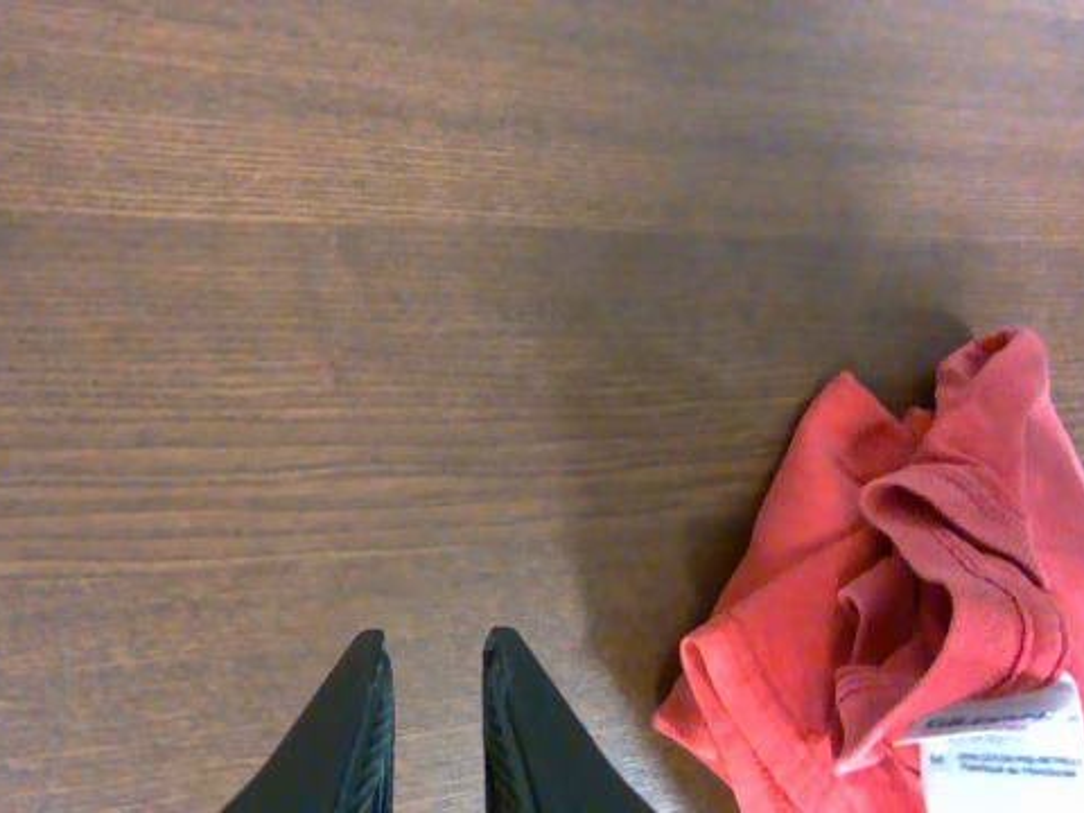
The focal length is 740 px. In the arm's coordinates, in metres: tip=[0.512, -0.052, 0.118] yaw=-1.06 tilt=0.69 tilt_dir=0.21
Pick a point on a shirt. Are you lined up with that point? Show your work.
Shirt: pixel (895, 590)
Spot straight below the gripper: (337, 603)
Gap right in the picture: about 0.167 m
Gap up in the picture: about 0.006 m
Picture right, in the arm's axes = (cos(yaw), sin(yaw)) = (cos(-1.06), sin(-1.06)) = (0.489, -0.872)
Picture up, in the arm's axes = (-sin(yaw), cos(yaw)) = (0.872, 0.489)
Move = gap right * picture right + gap up * picture up = 0.167 * (0.489, -0.872) + 0.006 * (0.872, 0.489) = (0.087, -0.143) m
Goal = tip + move = (0.512, -0.052) + (0.087, -0.143) = (0.599, -0.195) m
Length of the move = sqrt(0.087^2 + (-0.143)^2) = 0.167 m
Lined up (within 0.02 m)? 0.167 >= 0.02, so no
